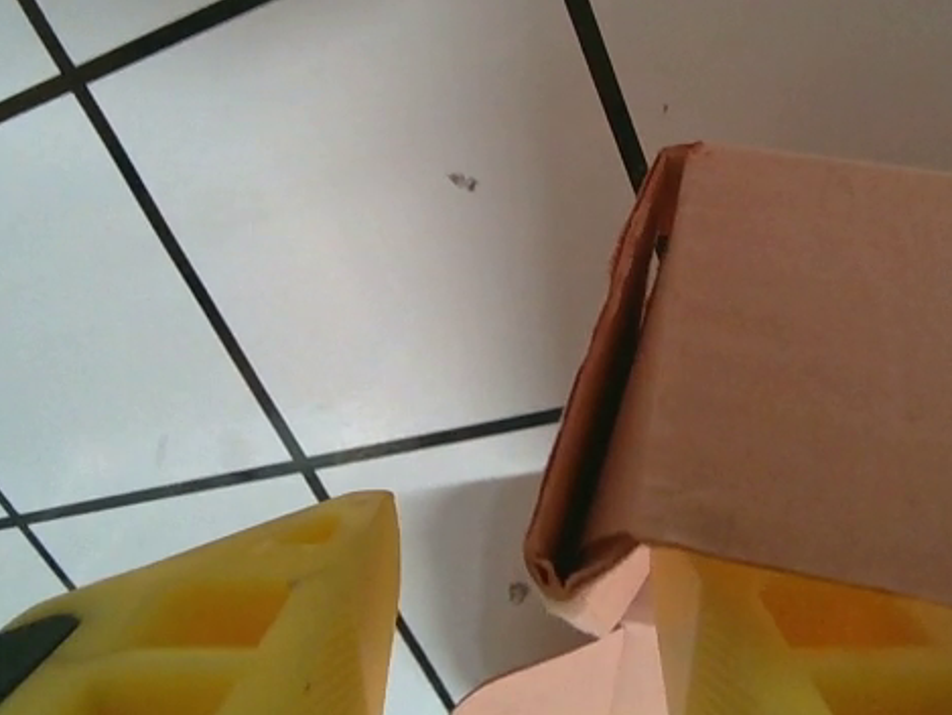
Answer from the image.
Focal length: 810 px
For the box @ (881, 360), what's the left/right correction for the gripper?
right 3 cm
